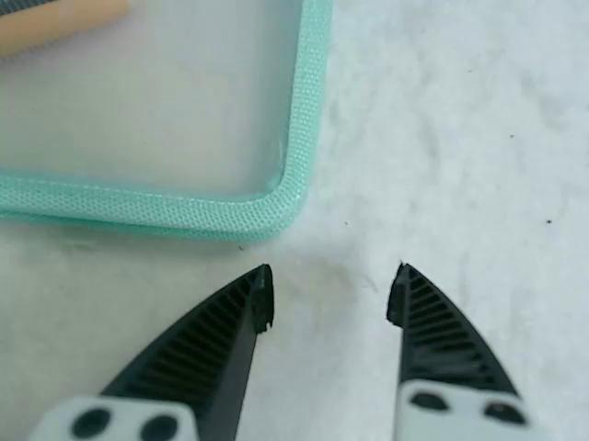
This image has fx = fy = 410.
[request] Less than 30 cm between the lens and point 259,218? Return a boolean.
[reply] true
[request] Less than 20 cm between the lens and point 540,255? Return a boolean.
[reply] true
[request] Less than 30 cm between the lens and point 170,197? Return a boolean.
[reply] true
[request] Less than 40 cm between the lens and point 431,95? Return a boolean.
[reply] true
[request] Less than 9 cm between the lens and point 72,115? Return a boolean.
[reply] false
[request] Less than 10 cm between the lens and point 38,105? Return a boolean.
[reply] false
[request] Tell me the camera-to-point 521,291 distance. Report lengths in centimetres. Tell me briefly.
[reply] Depth: 16.4 cm.
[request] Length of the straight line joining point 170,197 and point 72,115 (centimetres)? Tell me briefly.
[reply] Straight line: 5.4 cm.
